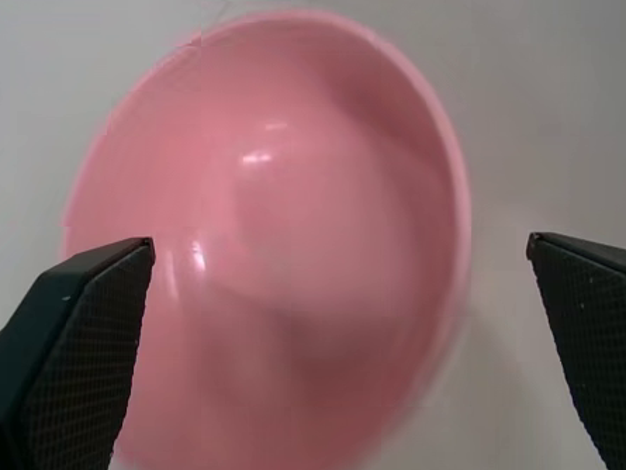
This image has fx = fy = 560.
Looking at this photo, what's the depth of the pink bowl at (277, 245)? Use a full sentence.
The range from the camera to the pink bowl at (277, 245) is 20.7 cm.

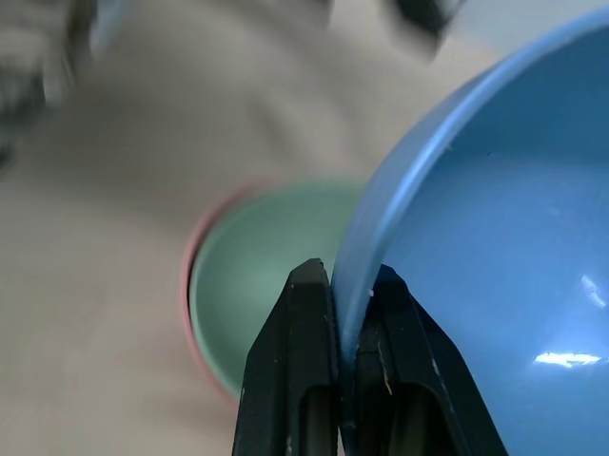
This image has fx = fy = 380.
Looking at this photo, what's the depth of the spot at (500, 332)? Use a full sentence.
The range from the camera to the spot at (500, 332) is 13.2 cm.

